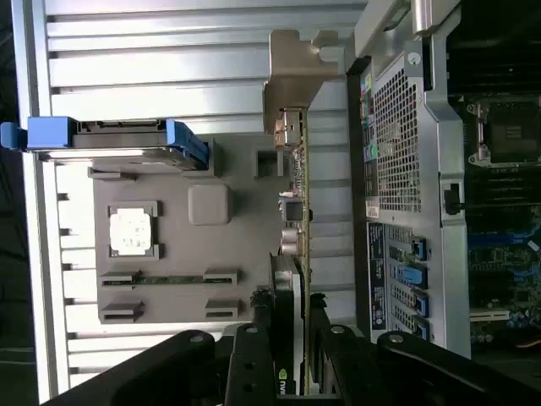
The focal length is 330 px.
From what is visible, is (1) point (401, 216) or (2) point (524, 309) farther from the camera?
(2) point (524, 309)

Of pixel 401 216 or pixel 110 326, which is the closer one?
pixel 401 216

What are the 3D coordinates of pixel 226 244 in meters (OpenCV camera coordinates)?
(-0.048, 0.041, 0.373)

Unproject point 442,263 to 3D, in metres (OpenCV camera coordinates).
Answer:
(0.111, 0.036, 0.213)

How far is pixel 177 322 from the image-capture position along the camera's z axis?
1.222 ft

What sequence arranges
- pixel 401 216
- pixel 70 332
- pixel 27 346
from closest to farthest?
pixel 401 216 < pixel 70 332 < pixel 27 346

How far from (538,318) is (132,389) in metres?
0.45

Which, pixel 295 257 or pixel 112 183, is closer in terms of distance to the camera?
pixel 295 257

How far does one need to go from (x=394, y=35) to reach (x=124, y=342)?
41.2 centimetres

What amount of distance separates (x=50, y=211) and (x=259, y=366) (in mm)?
382

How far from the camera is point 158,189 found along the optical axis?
369 millimetres

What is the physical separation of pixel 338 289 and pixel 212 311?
143 mm

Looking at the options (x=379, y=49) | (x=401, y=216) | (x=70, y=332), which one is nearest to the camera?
(x=401, y=216)

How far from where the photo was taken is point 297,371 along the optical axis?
0.428 feet

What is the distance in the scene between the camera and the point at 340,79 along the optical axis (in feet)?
1.23

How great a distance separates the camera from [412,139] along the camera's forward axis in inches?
9.58

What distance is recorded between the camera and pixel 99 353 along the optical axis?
1.252 ft

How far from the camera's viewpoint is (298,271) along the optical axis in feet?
0.46

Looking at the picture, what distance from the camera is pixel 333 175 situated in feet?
1.24

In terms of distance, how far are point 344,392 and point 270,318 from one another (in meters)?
0.05

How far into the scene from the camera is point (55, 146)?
0.707 ft

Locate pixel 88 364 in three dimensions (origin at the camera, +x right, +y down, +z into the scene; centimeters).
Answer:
(-21.0, 18.3, 38.2)

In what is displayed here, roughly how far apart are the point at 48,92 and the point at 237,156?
225mm
